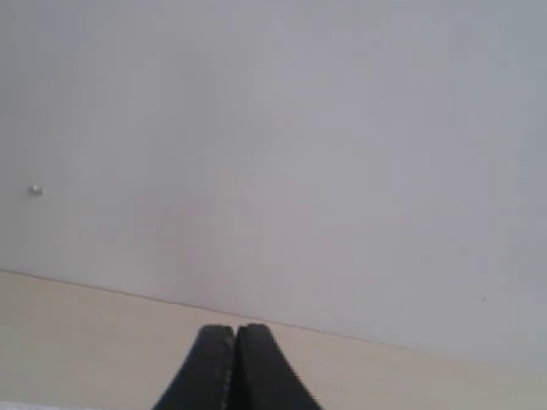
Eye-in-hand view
Question: I'd like the distance from the camera to the spot at pixel column 248, row 404.
Answer: Roughly 8.8cm from the viewpoint.

Question: I'd like the distance from the camera to the spot at pixel column 0, row 276.
Answer: Roughly 75.1cm from the viewpoint.

Question: I'd like the distance from the camera to the spot at pixel column 148, row 204.
Answer: Roughly 65.9cm from the viewpoint.

Question: I'd like the distance from the camera to the spot at pixel column 93, row 48.
Answer: Roughly 59.1cm from the viewpoint.

Question: I'd like the distance from the camera to the spot at pixel column 45, row 353.
Answer: Roughly 61.6cm from the viewpoint.

Question: I'd like the distance from the camera to the spot at pixel column 485, row 114.
Answer: Roughly 55.0cm from the viewpoint.

Question: How far does the spot at pixel column 20, row 116 lie from the point of view of this shot?
Answer: 64.5cm from the camera.

Question: Estimate the real-world distance between the spot at pixel column 0, row 276 and the spot at pixel column 248, row 404.
Answer: Looks like 74.9cm.

